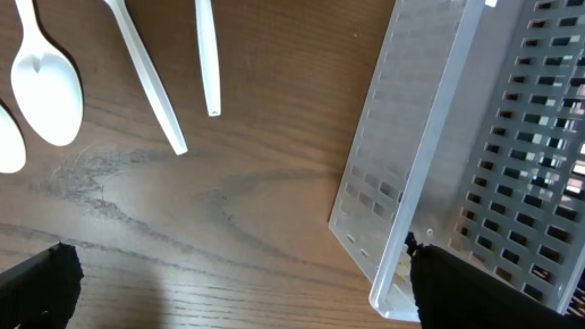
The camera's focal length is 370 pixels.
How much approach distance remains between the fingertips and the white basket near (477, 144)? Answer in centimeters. approximately 18.5 centimeters
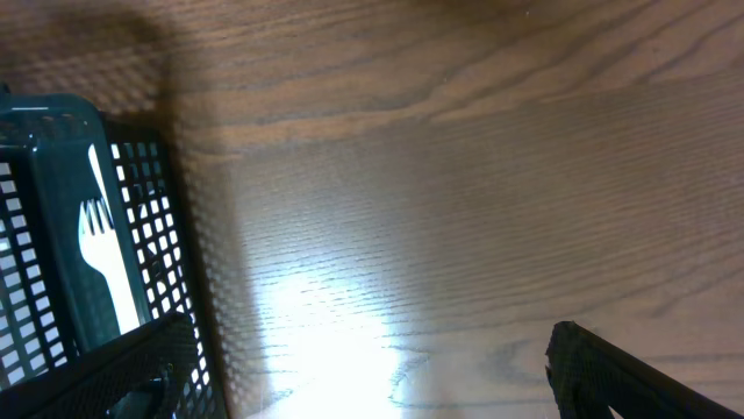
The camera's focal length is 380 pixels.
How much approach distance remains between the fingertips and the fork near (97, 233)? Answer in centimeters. approximately 16.6 centimeters
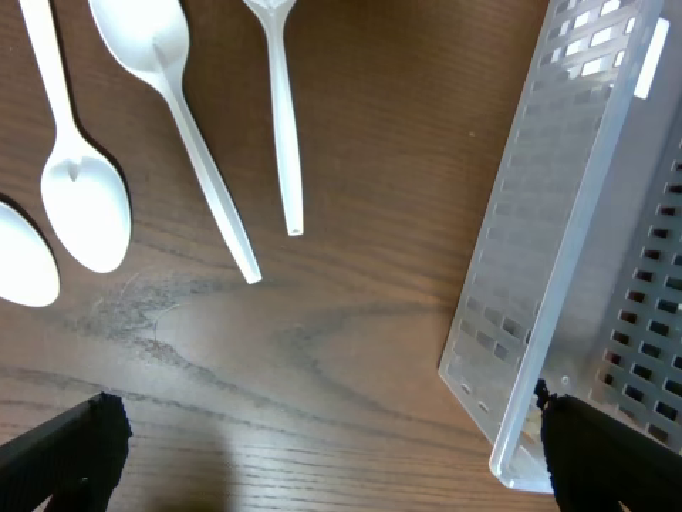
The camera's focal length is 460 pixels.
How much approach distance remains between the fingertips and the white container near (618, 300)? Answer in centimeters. approximately 17.8 centimeters
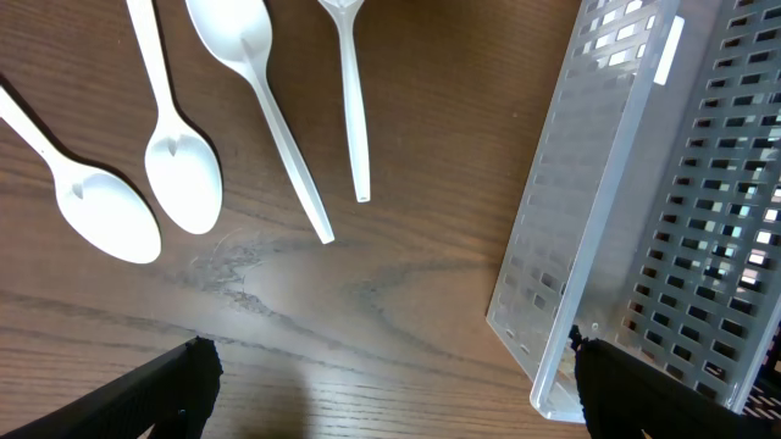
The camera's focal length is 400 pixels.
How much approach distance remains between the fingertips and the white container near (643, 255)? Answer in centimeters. approximately 17.8 centimeters
